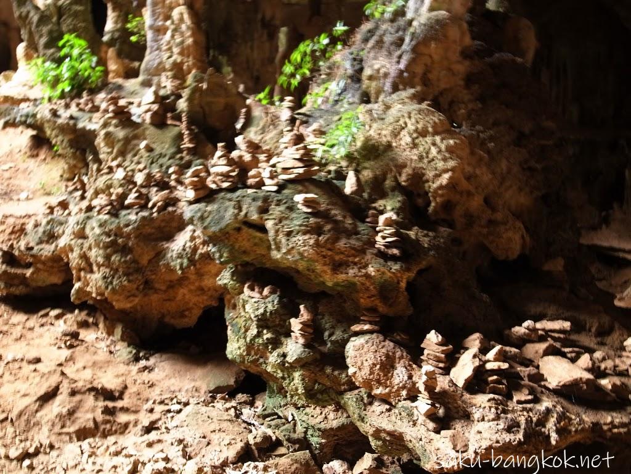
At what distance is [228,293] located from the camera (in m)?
4.41

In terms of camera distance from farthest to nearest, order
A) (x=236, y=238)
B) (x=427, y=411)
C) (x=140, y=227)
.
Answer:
(x=140, y=227), (x=236, y=238), (x=427, y=411)

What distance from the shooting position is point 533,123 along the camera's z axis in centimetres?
452

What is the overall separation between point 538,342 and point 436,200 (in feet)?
4.14

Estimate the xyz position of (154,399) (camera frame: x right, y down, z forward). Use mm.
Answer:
(-1428, 1439, 4504)

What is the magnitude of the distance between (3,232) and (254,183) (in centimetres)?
316

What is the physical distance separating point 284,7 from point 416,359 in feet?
20.2

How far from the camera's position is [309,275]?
12.1 feet

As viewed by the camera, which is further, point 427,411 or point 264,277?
point 264,277

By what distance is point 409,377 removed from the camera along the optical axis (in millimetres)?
3217

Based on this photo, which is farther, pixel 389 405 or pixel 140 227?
pixel 140 227

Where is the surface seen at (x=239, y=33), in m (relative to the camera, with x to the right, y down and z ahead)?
(-0.96, -2.56, 6.39)

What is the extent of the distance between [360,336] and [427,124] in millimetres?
1665

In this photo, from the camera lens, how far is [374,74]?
14.2 ft

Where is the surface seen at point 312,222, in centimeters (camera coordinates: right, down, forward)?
(-2, -10, 334)

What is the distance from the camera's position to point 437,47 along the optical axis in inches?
165

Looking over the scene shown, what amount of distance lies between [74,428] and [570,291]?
4.32 m

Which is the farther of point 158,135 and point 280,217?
point 158,135

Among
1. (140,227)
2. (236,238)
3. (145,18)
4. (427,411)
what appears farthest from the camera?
(145,18)

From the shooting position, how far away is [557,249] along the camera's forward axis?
15.2 ft

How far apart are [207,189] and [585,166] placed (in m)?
6.81

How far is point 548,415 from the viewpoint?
3016mm

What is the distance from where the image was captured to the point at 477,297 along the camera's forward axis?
12.6 ft
